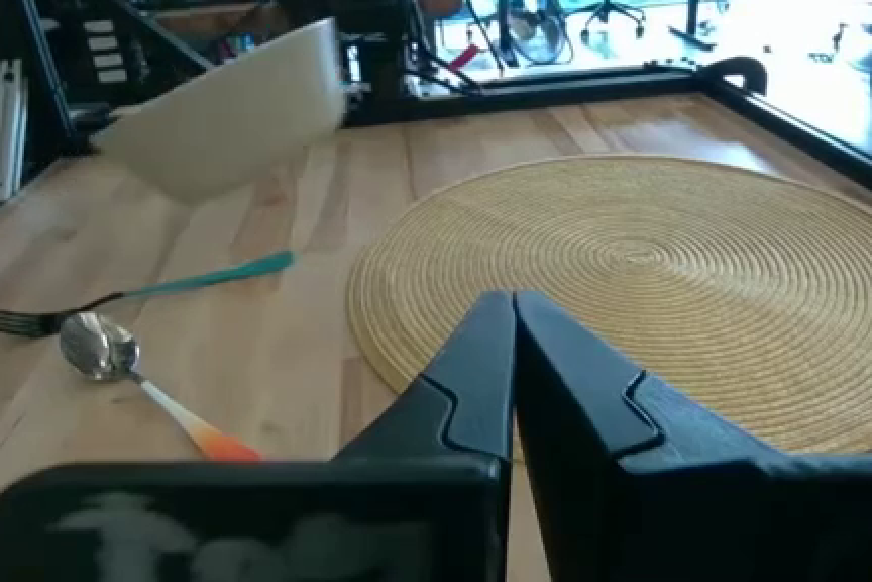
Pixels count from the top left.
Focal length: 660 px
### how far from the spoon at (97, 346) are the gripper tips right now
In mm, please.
336 millimetres

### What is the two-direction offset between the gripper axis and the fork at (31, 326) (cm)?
28.5 centimetres left, 15.3 centimetres down

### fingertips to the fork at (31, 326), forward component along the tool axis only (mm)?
263 millimetres

